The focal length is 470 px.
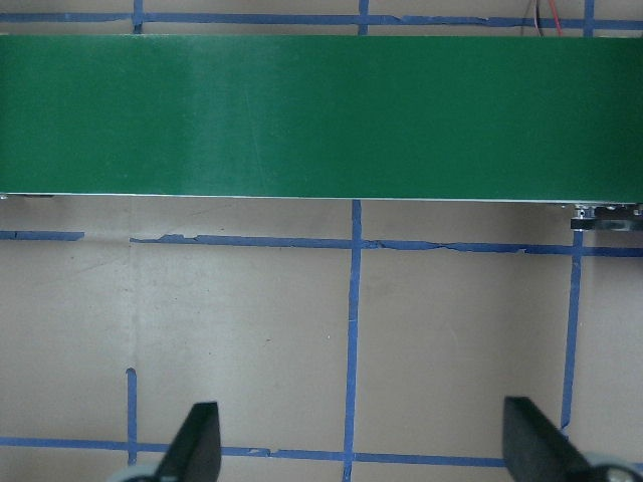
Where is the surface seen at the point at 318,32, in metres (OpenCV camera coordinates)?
(-0.005, -0.222, 0.497)

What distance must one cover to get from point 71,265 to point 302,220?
26.3 centimetres

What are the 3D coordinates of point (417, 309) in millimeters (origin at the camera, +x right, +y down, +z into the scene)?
(103, 75, 511)

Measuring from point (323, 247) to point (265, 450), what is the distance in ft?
0.783

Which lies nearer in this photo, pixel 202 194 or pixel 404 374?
pixel 202 194

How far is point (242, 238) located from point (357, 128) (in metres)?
0.178

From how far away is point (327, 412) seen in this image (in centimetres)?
52.2

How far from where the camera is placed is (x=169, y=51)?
43.1cm

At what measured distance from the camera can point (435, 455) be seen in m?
0.520

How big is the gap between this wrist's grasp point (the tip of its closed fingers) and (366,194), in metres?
0.290

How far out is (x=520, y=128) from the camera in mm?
423

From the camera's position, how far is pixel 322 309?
0.515 meters

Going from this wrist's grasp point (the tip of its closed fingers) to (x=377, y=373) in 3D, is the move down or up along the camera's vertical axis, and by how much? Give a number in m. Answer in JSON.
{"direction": "down", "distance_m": 0.088}

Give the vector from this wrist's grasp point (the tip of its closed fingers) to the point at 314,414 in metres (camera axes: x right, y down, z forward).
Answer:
(-0.021, 0.136, 0.362)

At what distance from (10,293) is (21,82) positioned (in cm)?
23.6

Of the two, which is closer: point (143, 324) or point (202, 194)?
point (202, 194)

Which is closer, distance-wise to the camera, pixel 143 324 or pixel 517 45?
pixel 517 45

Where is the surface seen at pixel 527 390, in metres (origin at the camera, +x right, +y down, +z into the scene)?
(0.225, 0.164, 0.513)

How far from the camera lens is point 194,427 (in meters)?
0.128

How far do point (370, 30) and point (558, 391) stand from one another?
1.447 feet

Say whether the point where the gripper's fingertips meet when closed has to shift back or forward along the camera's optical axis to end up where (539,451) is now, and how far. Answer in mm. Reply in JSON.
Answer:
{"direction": "back", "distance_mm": 40}

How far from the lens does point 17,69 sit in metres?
0.437

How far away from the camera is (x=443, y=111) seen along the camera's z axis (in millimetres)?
425

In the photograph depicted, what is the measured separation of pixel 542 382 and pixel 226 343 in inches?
13.78

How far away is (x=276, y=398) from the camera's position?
523mm
